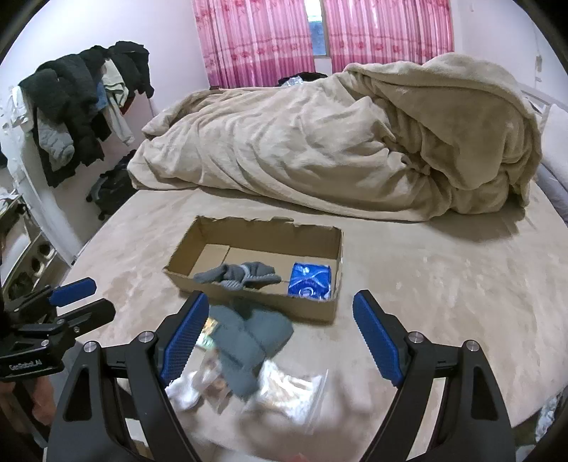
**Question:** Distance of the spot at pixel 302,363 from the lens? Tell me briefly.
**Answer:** The camera is 24.4 centimeters from the spot at pixel 302,363.

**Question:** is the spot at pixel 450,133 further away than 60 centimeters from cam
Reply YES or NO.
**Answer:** NO.

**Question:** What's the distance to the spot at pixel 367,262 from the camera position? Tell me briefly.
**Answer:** Roughly 34.9 centimeters.

